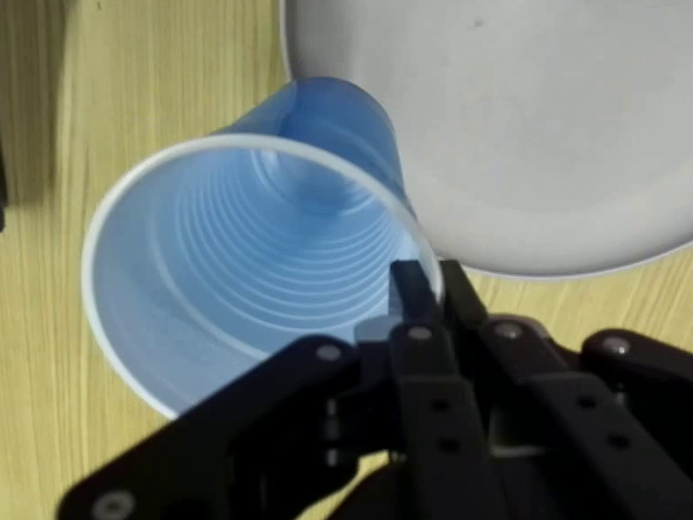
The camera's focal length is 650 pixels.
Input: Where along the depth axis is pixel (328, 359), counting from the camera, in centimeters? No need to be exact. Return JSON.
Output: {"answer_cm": 12}
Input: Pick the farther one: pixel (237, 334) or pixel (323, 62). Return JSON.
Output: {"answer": "pixel (323, 62)"}
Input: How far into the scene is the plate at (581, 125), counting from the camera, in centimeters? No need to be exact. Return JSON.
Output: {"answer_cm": 32}
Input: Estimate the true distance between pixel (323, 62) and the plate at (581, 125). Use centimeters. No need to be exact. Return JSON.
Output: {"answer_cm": 13}
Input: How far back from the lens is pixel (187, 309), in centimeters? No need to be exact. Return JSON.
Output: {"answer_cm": 19}
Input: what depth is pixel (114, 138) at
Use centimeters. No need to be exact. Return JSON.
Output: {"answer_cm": 33}
